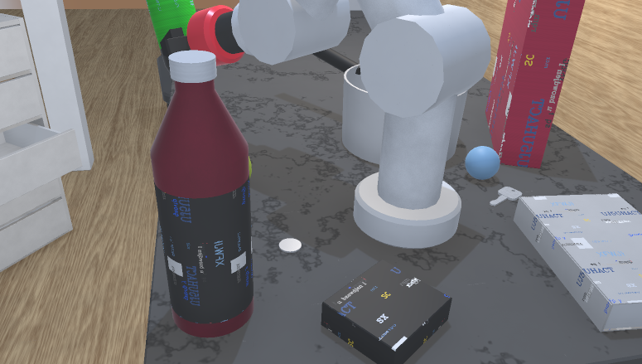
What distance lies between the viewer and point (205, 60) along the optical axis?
1.112ft

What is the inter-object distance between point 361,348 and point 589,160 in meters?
0.499

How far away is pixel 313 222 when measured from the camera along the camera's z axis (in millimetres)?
571

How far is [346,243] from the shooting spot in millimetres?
540

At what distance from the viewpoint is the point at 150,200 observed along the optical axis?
72.55 inches

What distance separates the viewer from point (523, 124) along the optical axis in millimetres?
678

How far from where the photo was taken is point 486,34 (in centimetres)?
49.2

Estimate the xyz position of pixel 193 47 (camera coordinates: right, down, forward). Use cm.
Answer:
(-16.1, -16.9, 66.4)

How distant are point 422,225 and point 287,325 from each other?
0.556ft

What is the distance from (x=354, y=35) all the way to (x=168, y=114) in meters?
1.026

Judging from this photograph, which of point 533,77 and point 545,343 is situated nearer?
point 545,343

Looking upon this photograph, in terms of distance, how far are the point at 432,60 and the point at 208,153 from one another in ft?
0.679

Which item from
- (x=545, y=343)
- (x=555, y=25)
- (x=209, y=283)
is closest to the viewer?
(x=209, y=283)

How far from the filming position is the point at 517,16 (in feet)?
2.278

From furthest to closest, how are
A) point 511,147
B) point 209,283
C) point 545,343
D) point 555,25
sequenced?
point 511,147
point 555,25
point 545,343
point 209,283

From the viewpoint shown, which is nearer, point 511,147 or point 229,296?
point 229,296

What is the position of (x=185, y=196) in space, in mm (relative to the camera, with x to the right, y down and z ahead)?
(-92, 10, 358)

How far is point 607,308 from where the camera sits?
0.431 metres

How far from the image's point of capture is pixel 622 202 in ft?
1.870

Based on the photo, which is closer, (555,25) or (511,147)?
(555,25)

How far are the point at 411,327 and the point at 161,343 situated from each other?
196mm

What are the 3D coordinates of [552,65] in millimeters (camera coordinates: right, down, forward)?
(284, -143, 636)

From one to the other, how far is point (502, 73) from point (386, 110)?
349 mm
